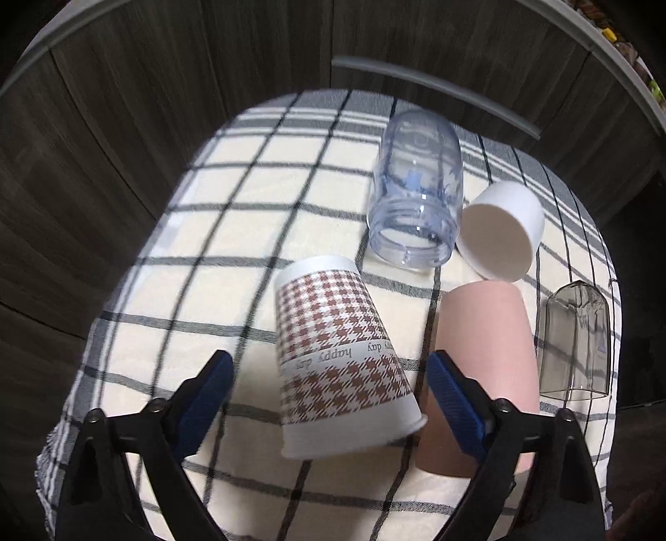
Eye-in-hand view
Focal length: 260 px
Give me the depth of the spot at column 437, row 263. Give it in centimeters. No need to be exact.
The depth is 17 cm.
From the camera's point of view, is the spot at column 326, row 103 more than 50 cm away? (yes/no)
no
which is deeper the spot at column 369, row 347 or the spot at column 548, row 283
Probably the spot at column 548, row 283.
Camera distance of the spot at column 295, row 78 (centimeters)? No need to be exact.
It's roughly 55 cm from the lens.
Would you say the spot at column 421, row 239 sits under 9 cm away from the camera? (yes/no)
no
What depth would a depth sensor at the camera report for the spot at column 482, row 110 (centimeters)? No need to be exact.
About 46 cm.
